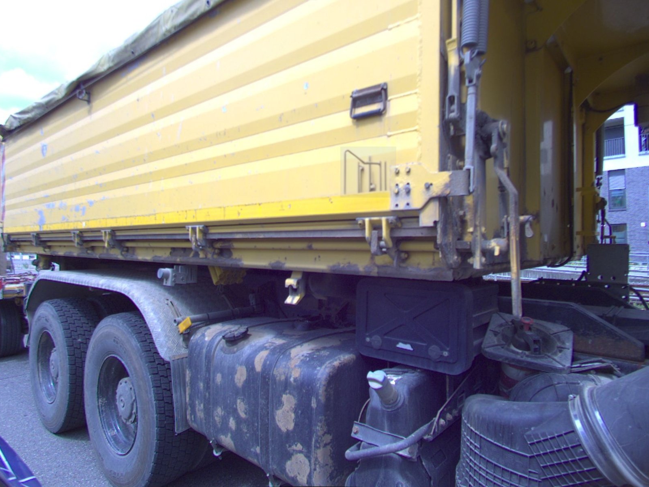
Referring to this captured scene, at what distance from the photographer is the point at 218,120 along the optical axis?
1.57m

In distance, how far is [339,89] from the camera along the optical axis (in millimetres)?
1307

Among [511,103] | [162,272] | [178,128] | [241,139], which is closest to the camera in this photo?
[511,103]

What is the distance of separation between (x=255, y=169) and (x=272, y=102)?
1.48ft

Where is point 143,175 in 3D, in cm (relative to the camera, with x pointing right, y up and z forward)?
(-87, 32, 192)

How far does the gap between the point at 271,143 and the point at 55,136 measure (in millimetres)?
2220

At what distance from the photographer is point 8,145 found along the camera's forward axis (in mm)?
3730

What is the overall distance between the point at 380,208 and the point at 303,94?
1.68 ft

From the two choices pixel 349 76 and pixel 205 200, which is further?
pixel 205 200

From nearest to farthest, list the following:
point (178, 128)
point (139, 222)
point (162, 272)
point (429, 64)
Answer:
point (429, 64) → point (178, 128) → point (139, 222) → point (162, 272)

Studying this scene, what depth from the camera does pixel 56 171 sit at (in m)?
2.88

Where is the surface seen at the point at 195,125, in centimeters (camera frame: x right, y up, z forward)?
(-51, 45, 158)

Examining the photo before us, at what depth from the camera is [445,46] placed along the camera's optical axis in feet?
3.50

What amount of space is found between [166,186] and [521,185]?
1348mm

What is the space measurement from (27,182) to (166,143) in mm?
2521

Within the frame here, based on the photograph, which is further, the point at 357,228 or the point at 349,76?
the point at 357,228

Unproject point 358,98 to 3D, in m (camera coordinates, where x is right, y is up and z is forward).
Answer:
(0.11, 0.44, 1.27)

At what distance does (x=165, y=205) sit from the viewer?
2002 mm

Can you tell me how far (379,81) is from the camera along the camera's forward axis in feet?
3.96

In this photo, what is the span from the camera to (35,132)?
3.20 metres

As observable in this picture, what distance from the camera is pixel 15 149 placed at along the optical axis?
3.61 meters

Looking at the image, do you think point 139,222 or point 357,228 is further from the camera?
point 139,222

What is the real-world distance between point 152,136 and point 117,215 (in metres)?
0.79
